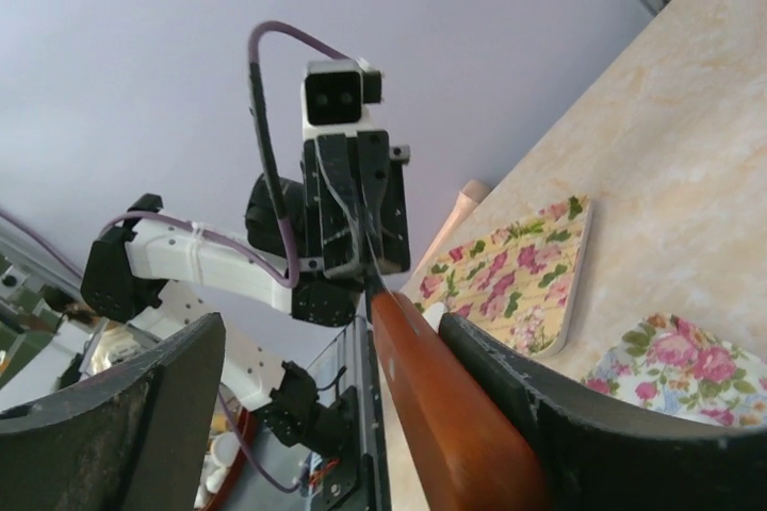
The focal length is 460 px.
how far is the floral tray located at (x=675, y=372) in front of gripper along the direction its pointing
(Unit: centimeters) 7.0
Looking at the gripper, is the floral tray located at (x=675, y=372) off to its left or its right? right
